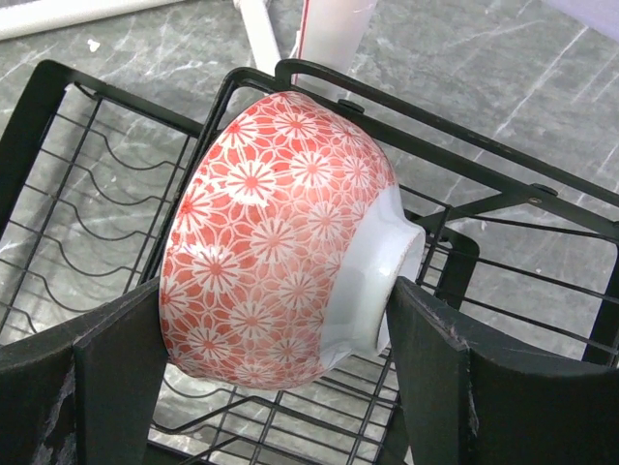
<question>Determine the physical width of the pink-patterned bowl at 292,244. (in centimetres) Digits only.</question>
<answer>6.5</answer>
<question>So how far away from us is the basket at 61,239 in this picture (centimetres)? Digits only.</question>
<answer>40.3</answer>
